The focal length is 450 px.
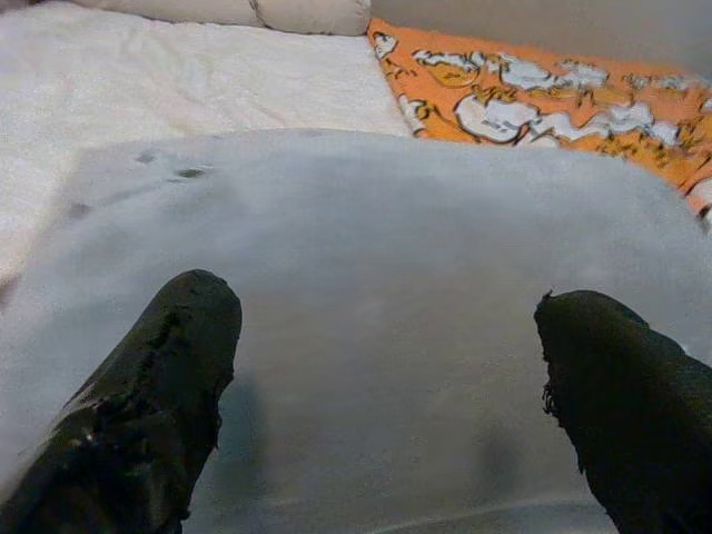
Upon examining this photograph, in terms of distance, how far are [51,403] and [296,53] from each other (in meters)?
0.830

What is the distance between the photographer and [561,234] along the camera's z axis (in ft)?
0.623

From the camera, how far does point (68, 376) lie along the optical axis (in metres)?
0.134

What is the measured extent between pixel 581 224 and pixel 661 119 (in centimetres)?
83.2

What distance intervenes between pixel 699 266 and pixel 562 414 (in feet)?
0.549

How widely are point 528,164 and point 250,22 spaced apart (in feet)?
3.061

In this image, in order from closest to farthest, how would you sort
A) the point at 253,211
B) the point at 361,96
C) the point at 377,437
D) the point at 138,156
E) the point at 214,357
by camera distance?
1. the point at 214,357
2. the point at 377,437
3. the point at 253,211
4. the point at 138,156
5. the point at 361,96

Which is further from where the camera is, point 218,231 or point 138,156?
point 138,156

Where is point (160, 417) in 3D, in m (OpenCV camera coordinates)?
(-0.028, 0.022, 0.064)

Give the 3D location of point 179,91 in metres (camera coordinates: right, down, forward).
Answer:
(-0.246, -0.241, 0.632)

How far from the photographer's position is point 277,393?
131 mm

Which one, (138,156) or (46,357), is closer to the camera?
(46,357)

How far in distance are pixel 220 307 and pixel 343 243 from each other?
0.255 ft

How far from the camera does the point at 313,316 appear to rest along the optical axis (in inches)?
5.70

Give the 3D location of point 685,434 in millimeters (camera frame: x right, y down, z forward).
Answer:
(45, 23, 61)

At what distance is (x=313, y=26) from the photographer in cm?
99.1

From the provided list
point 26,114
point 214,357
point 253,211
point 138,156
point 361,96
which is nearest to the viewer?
point 214,357

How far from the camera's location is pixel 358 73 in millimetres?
799

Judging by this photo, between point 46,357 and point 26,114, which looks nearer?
point 46,357

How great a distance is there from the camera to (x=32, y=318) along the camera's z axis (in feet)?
0.493

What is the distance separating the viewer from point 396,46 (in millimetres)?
933

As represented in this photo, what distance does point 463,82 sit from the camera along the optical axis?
815 millimetres

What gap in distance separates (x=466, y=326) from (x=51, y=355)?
0.133m
